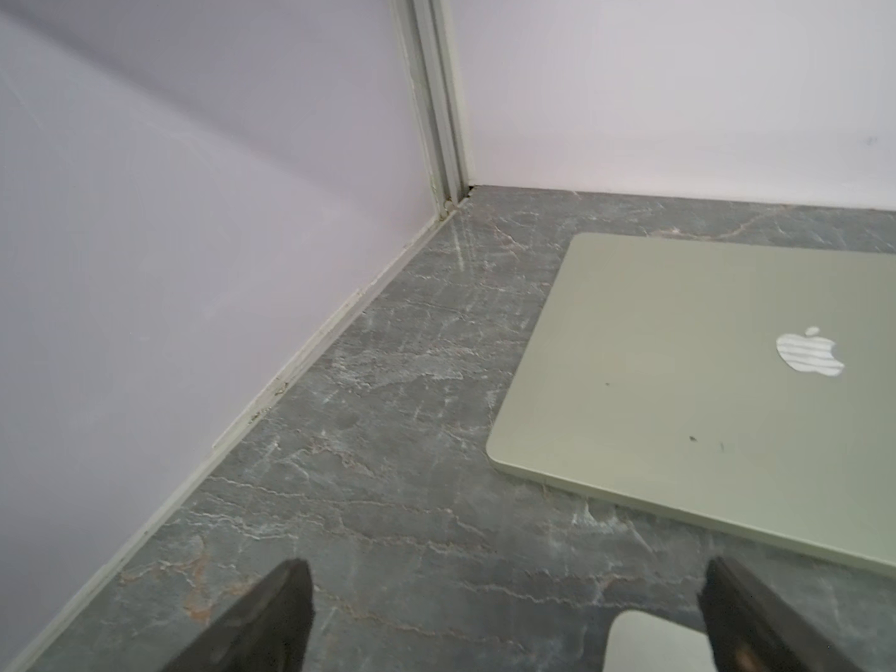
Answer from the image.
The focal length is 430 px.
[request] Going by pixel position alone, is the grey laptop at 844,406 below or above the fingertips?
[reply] Above
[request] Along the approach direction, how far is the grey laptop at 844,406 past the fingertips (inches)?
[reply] 4.3 in
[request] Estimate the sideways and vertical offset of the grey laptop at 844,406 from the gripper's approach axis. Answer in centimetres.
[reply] Right by 16.9 cm / down by 3.1 cm
